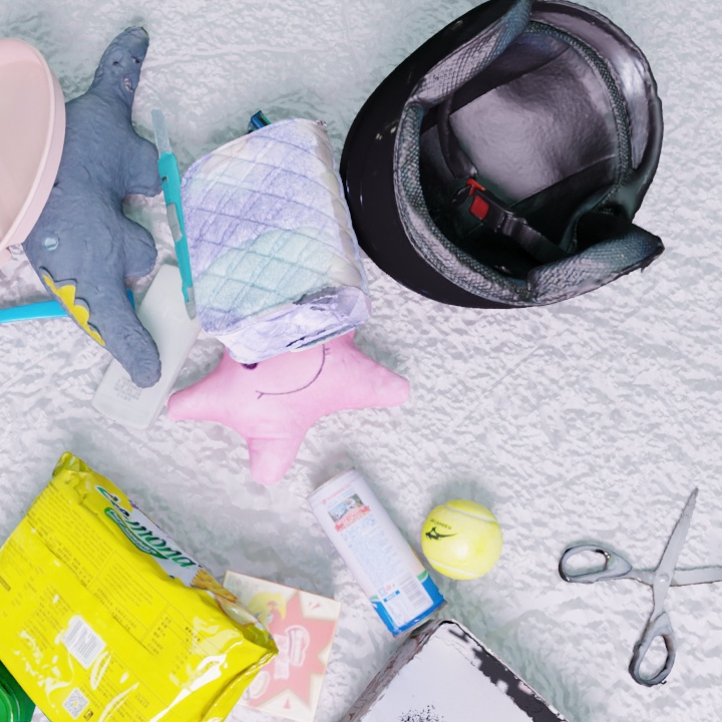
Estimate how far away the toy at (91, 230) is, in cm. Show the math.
Opposite edges: (140, 27), (140, 387)
True size parallel to the image plane: about 31.7 cm
Apparent size = 387 - 27 = 360 px
Focal length: about 920 px
Depth = focal length * true size / apparent size = 920 * 31.7 / 360 = 81.0 cm
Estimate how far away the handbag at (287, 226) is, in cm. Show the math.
Opposite edges: (242, 135), (301, 350)
True size parallel to the image plane: about 18.3 cm
Apparent size = sqrt((301 - 242)^2 + (350 - 135)^2) = 223 px
Depth = focal length * true size / apparent size = 920 * 18.3 / 223 = 75.5 cm
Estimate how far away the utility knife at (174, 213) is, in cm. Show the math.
Opposite edges: (158, 109), (195, 315)
True size parallel to the image plane: about 18.4 cm
Apparent size = sqrt((195 - 158)^2 + (315 - 109)^2) = 209 px
Depth = focal length * true size / apparent size = 920 * 18.4 / 209 = 81.0 cm
